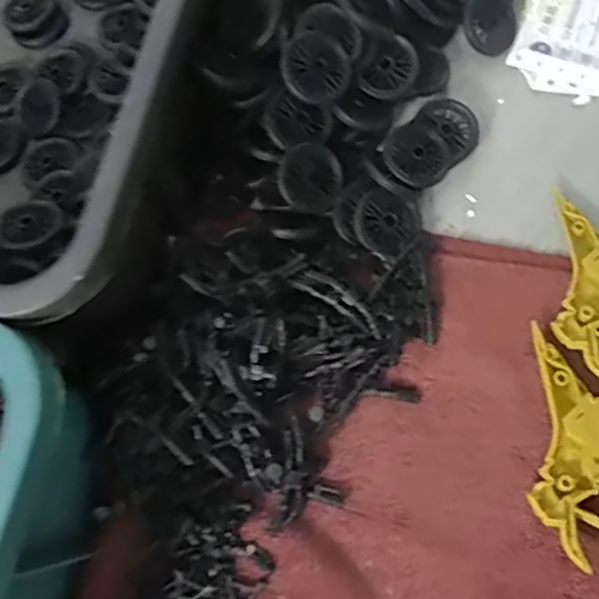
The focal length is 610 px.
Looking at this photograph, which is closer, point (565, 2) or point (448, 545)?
point (448, 545)

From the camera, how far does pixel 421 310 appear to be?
0.32m

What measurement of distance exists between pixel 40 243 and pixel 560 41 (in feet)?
1.06

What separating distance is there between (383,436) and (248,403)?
7.1 cm

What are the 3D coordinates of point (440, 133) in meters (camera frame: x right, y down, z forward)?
(0.080, -0.094, 0.336)

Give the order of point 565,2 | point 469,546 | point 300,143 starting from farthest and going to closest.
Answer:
point 565,2 > point 300,143 > point 469,546

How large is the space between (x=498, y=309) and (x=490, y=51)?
161 millimetres

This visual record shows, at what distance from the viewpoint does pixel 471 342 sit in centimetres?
31.5

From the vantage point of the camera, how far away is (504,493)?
29.4cm

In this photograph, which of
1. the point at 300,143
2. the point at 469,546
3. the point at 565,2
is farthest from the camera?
the point at 565,2

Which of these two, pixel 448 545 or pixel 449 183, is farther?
pixel 449 183

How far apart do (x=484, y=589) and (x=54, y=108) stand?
0.36 meters

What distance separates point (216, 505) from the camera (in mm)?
307

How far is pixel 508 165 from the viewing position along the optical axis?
338 millimetres

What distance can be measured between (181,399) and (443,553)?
14.2 cm

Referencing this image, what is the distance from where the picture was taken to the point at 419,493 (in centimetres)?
30.0

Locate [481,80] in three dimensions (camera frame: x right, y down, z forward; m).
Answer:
(0.110, -0.133, 0.356)

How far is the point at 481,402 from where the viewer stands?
307 mm

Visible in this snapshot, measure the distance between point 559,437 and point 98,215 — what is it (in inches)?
9.08

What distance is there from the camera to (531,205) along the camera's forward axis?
33.0 centimetres

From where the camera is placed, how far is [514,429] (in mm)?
300

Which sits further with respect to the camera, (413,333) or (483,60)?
(483,60)

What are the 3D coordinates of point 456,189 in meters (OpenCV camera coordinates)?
(0.089, -0.063, 0.341)
